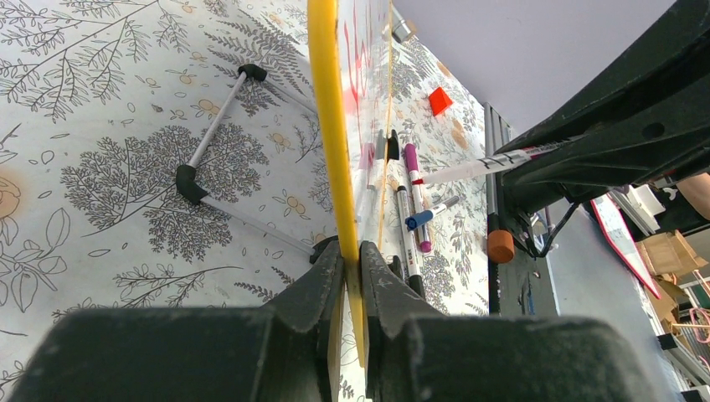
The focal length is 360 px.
Q: 100 millimeters forward along the gripper axis — would that still leave it short of the marker at (410, 150)?
1: No
2: Yes
A: 2: Yes
Q: Sideways adjustment for the marker at (410, 150)?
1: 65 millimeters to the right
2: 65 millimeters to the left
A: 1: 65 millimeters to the right
